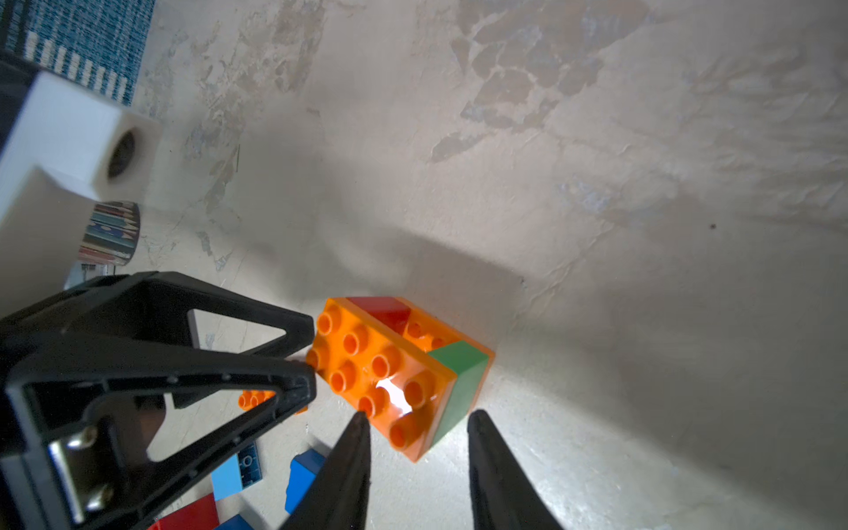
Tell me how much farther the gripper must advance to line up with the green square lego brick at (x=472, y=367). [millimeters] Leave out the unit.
35
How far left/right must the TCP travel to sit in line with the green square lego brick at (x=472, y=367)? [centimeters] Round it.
2 right
